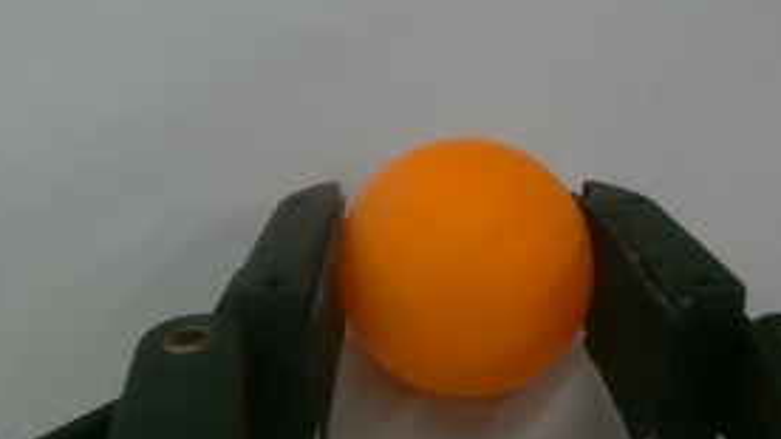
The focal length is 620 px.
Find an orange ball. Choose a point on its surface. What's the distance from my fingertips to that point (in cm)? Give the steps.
Where the fingertips would meet: pixel (454, 236), depth ≈ 11.4 cm
Orange ball: pixel (465, 253), depth ≈ 7.0 cm
Forward = object depth - fingertip depth = 7.0 - 11.4 = -4.4 cm
Right of the fingertips ≈ -0.2 cm
Down from the fingertips ≈ -0.1 cm
Straight-line distance = √(forward² + right² + down²) = √((-4.4)² + (-0.2)² + (-0.1)²) = 4.4 cm
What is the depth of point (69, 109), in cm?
13.2
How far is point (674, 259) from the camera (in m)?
0.071
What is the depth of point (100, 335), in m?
0.106
